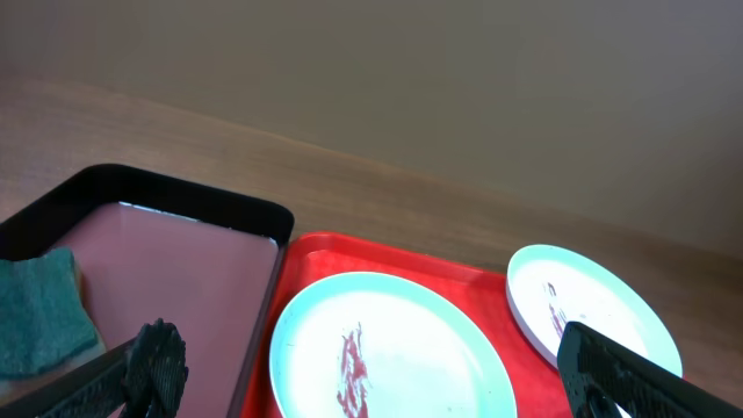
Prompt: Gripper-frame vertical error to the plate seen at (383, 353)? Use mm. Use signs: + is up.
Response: -163

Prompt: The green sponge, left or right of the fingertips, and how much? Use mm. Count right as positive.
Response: -184

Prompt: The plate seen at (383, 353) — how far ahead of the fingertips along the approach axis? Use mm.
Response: 148

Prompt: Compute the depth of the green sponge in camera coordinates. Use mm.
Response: 212

